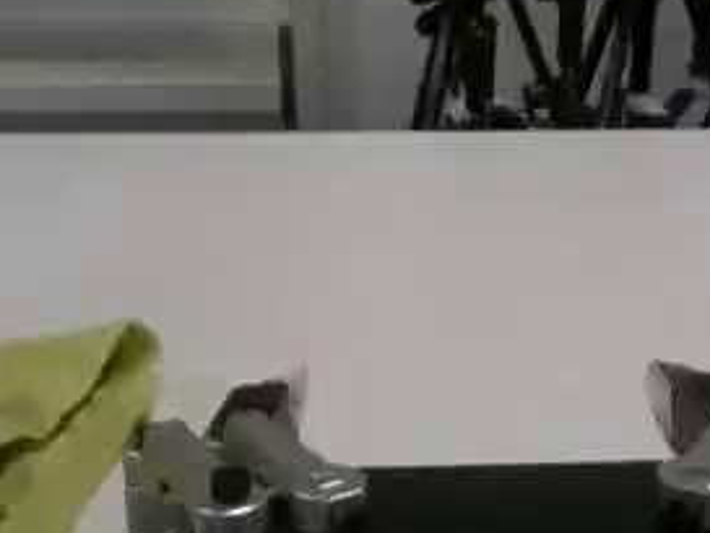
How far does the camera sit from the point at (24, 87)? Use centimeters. 116.9 cm
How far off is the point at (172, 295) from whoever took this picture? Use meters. 0.478 m
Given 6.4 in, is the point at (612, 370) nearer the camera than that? no
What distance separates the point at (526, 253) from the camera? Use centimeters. 50.9 cm
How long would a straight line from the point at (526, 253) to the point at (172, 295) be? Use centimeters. 20.2 cm
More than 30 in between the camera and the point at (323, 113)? yes
